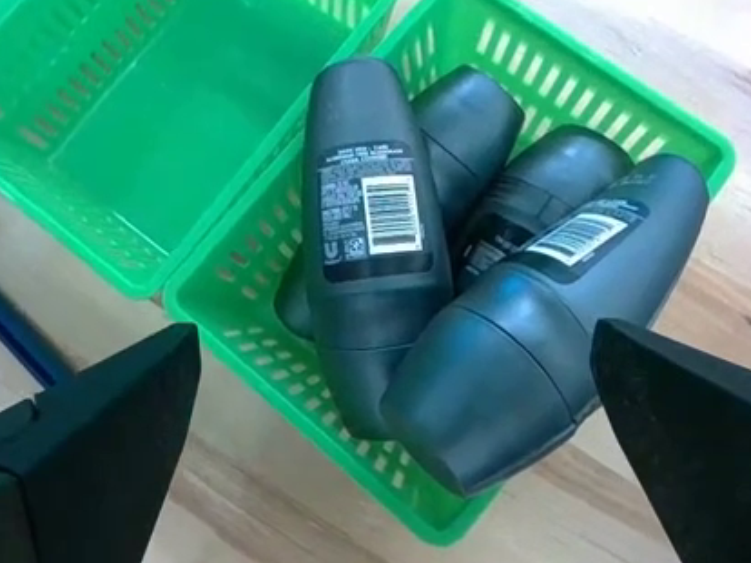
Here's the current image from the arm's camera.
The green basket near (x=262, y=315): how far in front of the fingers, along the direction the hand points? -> 10.4 centimeters
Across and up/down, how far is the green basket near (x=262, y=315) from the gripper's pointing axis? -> 4.6 centimeters left; 4.3 centimeters down
